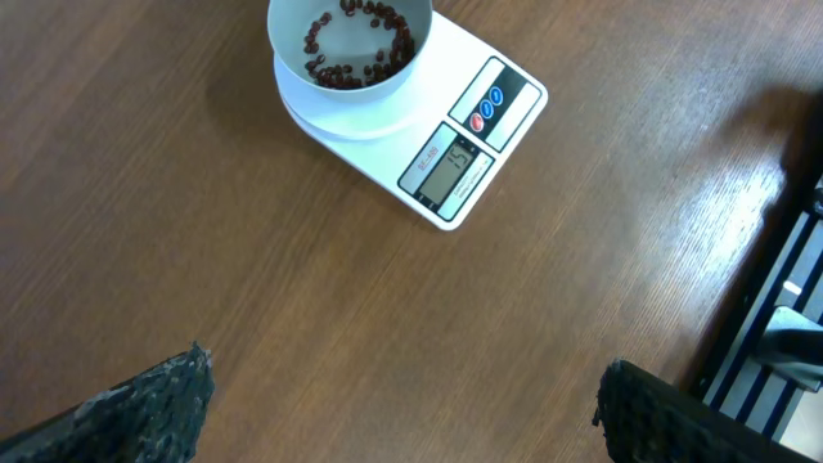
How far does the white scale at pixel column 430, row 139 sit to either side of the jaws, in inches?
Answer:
0.6 in to the right
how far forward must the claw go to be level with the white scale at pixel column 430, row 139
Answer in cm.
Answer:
approximately 27.7 cm
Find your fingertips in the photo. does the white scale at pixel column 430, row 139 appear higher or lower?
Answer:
higher
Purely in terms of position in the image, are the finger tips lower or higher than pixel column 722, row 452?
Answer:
higher
